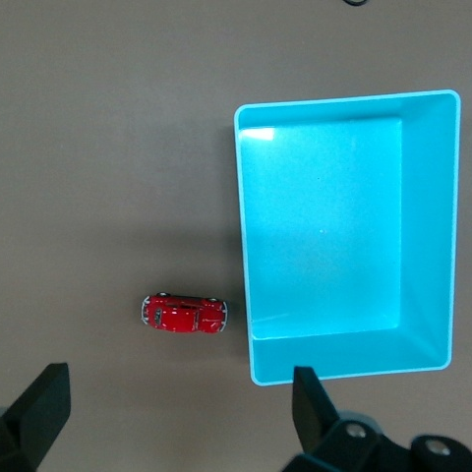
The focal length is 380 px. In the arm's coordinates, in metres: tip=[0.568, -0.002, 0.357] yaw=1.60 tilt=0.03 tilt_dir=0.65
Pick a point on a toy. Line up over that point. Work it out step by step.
Toy: pixel (166, 312)
Spot straight below the gripper: (195, 245)
Error right in the image ≈ -0.038 m
Error up in the image ≈ -0.083 m
Image right, in the arm's axes = (cos(yaw), sin(yaw)) = (cos(1.60), sin(1.60)) = (-0.029, 1.000)
Image up, in the arm's axes = (-sin(yaw), cos(yaw)) = (-1.000, -0.029)
Move = error right · image right + error up · image up = -0.038 · (-0.029, 1.000) + (-0.083) · (-1.000, -0.029) = (0.084, -0.036) m
Goal = tip + move = (0.568, -0.002) + (0.084, -0.036) = (0.652, -0.038) m
Distance to move = √(0.084² + (-0.036)²) = 0.091 m
Already lined up (within 0.02 m)? 0.091 ≥ 0.02, so no
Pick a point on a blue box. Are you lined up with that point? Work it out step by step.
Blue box: pixel (348, 179)
Spot straight below the gripper: (195, 245)
Error right in the image ≈ 0.207 m
Error up in the image ≈ 0.087 m
Image right, in the arm's axes = (cos(yaw), sin(yaw)) = (cos(1.60), sin(1.60)) = (-0.029, 1.000)
Image up, in the arm's axes = (-sin(yaw), cos(yaw)) = (-1.000, -0.029)
Move = error right · image right + error up · image up = 0.207 · (-0.029, 1.000) + 0.087 · (-1.000, -0.029) = (-0.093, 0.204) m
Goal = tip + move = (0.568, -0.002) + (-0.093, 0.204) = (0.475, 0.202) m
Distance to move = √((-0.093)² + 0.204²) = 0.224 m
Lined up (within 0.02 m)? 0.224 ≥ 0.02, so no
